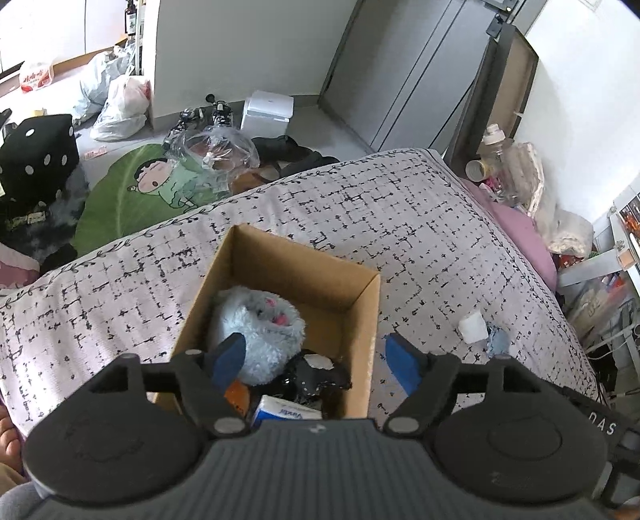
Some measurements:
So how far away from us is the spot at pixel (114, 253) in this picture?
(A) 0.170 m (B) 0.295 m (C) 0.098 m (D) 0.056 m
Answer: B
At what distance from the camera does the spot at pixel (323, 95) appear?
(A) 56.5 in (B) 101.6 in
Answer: A
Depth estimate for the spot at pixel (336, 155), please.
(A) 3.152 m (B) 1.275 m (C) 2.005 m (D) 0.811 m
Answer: B
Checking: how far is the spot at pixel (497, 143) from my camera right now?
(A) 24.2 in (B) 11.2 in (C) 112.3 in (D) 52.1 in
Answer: A
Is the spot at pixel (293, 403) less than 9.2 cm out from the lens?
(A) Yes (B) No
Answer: B
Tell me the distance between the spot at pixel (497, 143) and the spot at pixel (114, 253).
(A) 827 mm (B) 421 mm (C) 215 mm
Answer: A
